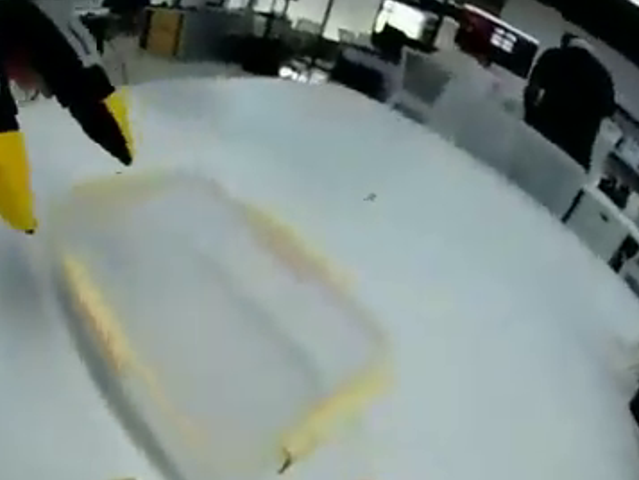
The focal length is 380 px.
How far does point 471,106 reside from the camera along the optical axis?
3.101 ft

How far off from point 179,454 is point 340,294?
0.17 metres

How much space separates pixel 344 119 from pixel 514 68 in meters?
2.79

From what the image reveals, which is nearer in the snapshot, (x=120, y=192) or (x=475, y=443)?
(x=475, y=443)

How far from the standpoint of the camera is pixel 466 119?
958mm

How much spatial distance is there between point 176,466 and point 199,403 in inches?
1.50

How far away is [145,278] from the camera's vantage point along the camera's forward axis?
9.40 inches

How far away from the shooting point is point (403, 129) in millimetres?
850

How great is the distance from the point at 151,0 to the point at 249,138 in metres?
5.39

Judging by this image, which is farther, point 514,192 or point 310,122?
point 514,192

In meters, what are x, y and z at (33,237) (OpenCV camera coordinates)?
(-0.219, -0.013, 0.236)

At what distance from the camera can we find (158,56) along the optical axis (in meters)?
4.34

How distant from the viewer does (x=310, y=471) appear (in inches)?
6.60

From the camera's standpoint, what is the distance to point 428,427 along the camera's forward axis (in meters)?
0.21

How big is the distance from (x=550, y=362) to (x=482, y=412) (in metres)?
0.14

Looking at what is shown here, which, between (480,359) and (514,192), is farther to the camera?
(514,192)

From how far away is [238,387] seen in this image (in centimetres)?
19.5

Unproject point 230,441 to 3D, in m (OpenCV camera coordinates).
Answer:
(-0.043, 0.100, 0.167)

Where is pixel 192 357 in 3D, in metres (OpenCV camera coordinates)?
(-0.072, 0.066, 0.201)

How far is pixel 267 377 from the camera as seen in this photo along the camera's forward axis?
20.7 centimetres

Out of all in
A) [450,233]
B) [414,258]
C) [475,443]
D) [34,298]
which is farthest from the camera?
[450,233]

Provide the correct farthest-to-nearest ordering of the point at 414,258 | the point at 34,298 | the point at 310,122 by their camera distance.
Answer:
the point at 310,122, the point at 414,258, the point at 34,298

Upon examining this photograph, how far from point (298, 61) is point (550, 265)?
16.979 ft
